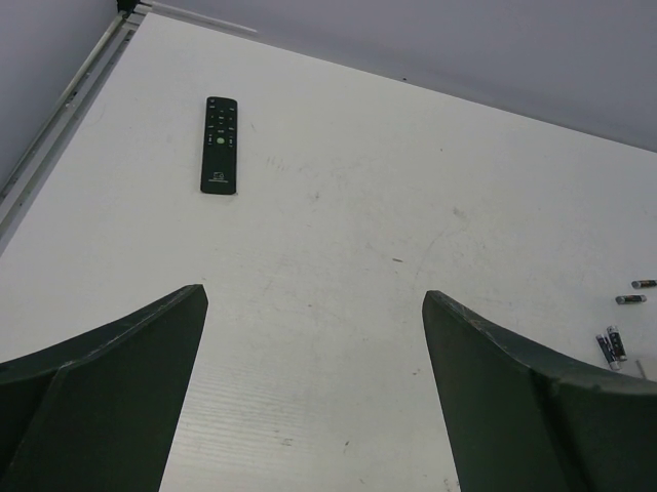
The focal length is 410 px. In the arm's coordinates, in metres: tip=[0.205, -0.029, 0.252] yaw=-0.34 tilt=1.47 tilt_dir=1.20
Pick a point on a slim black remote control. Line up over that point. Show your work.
Slim black remote control: pixel (220, 144)
Spot straight below the gripper: (252, 418)
Gap right in the picture ≈ -0.074 m
Gap up in the picture ≈ 0.304 m
Picture right, in the arm's axes = (cos(yaw), sin(yaw)) = (cos(-0.34), sin(-0.34)) = (0.943, -0.333)
Picture up, in the arm's axes = (-sin(yaw), cos(yaw)) = (0.333, 0.943)
Move = gap right × picture right + gap up × picture up = -0.074 × (0.943, -0.333) + 0.304 × (0.333, 0.943) = (0.031, 0.311) m
New position = tip + move = (0.205, -0.029) + (0.031, 0.311) = (0.236, 0.282) m
Distance to move = √(0.031² + 0.311²) = 0.313 m
Lined up before the move (within 0.02 m)? 0.313 ≥ 0.02, so no
